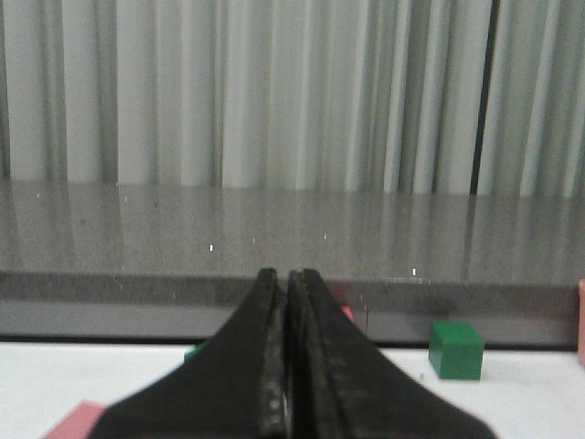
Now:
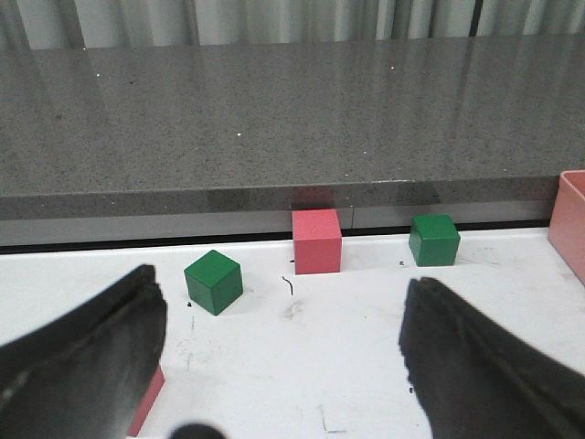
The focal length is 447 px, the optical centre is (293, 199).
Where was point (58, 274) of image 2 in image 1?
[44, 361]
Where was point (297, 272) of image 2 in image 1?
hidden
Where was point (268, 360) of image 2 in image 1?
out of view
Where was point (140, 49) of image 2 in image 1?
[167, 187]
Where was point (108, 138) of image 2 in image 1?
[126, 237]
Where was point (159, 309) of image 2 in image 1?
on the gripper
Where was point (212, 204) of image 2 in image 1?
[221, 294]
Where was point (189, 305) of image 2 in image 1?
hidden
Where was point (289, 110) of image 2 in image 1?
[303, 228]
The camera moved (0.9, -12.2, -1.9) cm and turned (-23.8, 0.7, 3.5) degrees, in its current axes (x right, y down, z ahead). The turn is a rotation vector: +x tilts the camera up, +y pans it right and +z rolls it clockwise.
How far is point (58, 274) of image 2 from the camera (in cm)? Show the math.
Same point in image 1: (44, 361)
Lens distortion: small
With the camera's turn undone = (44, 361) rotated by (23.8, -0.7, -3.5) degrees = (57, 183)
Disparity in y = 183 - 274 = -91 px
Pixels from centre = 183 - 199 = -16 px
Depth = (focal length * move down - pixels from centre * move ahead) / disparity = (447 * (-12.2) - (-16) * (-1.9)) / (-91) = (-5453.4 - 30.4) / (-91) = -5483.8 / (-91) = 60.3 cm
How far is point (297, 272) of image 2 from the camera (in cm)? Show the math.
Same point in image 1: hidden, so can't triangulate
Depth ≈ 58.0 cm
